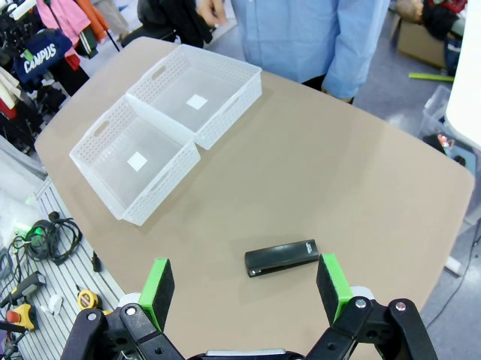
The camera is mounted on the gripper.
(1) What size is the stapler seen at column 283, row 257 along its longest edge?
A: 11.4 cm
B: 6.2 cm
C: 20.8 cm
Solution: A
